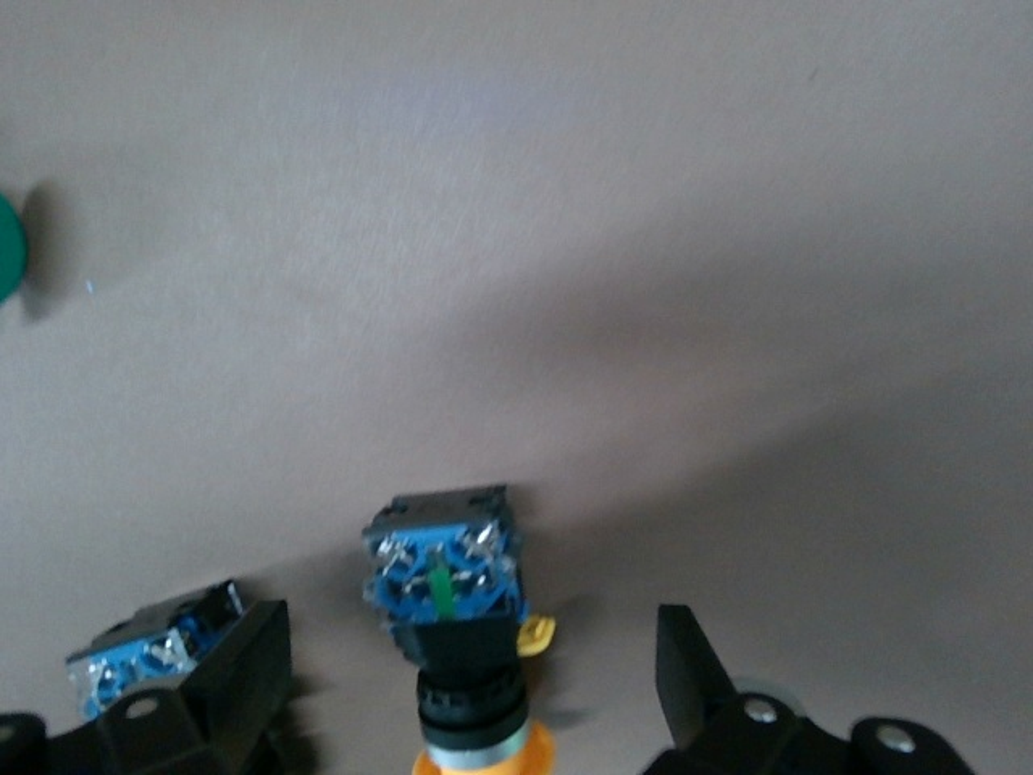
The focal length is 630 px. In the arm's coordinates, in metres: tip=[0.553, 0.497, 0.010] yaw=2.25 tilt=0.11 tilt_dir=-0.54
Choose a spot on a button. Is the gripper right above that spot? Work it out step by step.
Button: at (449, 622)
Spot straight below the gripper: (479, 617)
Offset right in the image: about -0.005 m
Offset up in the image: about 0.007 m
Image right, in the arm's axes = (cos(yaw), sin(yaw)) = (cos(2.25), sin(2.25)) = (-0.628, 0.778)
Image up, in the arm's axes = (-sin(yaw), cos(yaw)) = (-0.778, -0.628)
Move = offset right * image right + offset up * image up = -0.005 * (-0.628, 0.778) + 0.007 * (-0.778, -0.628) = (-0.002, -0.008) m
New position = tip + move = (0.553, 0.497) + (-0.002, -0.008) = (0.551, 0.489) m
Distance to move = sqrt((-0.002)^2 + (-0.008)^2) = 0.008 m
Lined up (within 0.02 m)? 0.008 < 0.02, so yes
